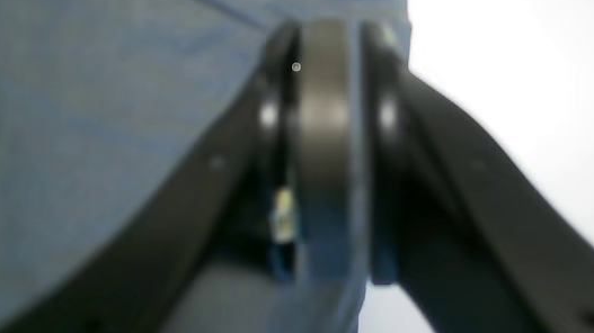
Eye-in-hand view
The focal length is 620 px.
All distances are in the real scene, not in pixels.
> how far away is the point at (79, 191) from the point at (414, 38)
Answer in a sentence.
Going straight from the point at (414, 38) to the point at (79, 191) covers 6 in.
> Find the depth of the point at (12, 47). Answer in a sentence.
The camera's distance to the point at (12, 47) comes out to 7 in.
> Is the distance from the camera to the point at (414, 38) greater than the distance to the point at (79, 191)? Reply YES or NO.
YES
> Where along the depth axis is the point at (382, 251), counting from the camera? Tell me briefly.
The point at (382, 251) is at a depth of 4 in.
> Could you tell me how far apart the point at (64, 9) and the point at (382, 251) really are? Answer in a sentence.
The distance from the point at (64, 9) to the point at (382, 251) is 6 in.
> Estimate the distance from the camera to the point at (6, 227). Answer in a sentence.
The distance between the lens and the point at (6, 227) is 8 in.
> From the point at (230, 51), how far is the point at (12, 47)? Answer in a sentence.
Taking depth into account, the point at (230, 51) and the point at (12, 47) are 3 in apart.
